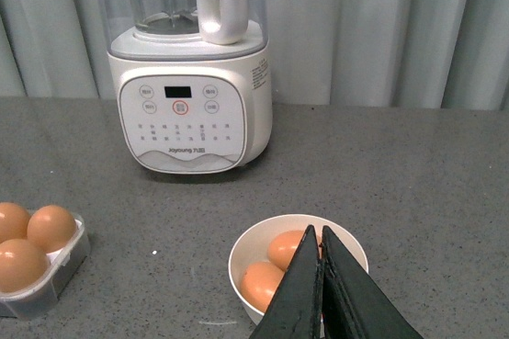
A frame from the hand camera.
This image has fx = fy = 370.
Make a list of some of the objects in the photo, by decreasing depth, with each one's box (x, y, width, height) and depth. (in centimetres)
- brown egg: [27, 205, 50, 49], 34.3 cm
- white bowl: [228, 214, 140, 110], 34.1 cm
- brown egg: [267, 230, 54, 41], 33.6 cm
- brown egg: [240, 262, 44, 50], 30.0 cm

